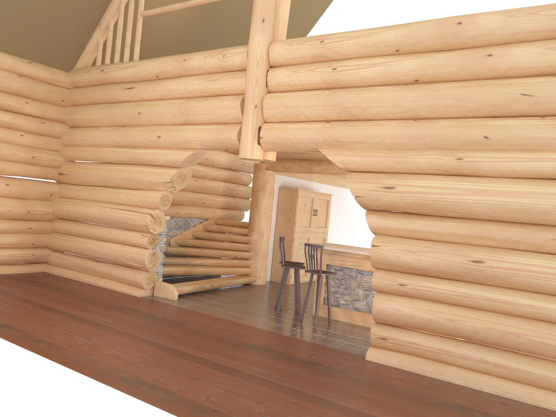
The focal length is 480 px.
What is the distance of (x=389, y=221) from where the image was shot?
6.38 metres

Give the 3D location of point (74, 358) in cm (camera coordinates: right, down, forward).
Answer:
(-223, 164, 527)

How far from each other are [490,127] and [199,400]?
4413mm

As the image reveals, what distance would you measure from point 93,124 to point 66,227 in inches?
89.0

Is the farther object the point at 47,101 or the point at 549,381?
the point at 47,101

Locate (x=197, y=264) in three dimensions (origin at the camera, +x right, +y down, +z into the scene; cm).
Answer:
(-178, 123, 1065)

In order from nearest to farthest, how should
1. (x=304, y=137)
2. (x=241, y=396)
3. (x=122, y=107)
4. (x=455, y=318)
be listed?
(x=241, y=396) < (x=455, y=318) < (x=304, y=137) < (x=122, y=107)

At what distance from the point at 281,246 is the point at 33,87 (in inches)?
241

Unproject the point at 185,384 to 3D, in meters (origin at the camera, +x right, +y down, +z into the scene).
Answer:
(-0.93, 1.77, 4.83)

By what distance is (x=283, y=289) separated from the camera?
336 inches

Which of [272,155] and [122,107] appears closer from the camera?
[272,155]

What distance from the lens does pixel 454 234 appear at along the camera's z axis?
19.4 ft

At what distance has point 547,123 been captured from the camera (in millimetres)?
5376

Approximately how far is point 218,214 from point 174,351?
657cm

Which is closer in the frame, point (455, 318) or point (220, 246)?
point (455, 318)

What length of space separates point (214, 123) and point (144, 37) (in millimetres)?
4253

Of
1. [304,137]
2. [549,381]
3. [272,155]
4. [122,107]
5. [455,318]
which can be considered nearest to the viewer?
[549,381]

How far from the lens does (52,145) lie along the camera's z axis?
10.4 meters

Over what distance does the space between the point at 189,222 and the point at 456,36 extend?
749cm

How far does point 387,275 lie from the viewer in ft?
20.7

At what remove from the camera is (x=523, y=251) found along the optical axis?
219 inches

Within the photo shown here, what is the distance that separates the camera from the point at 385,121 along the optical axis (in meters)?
6.49

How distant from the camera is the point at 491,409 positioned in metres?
4.96
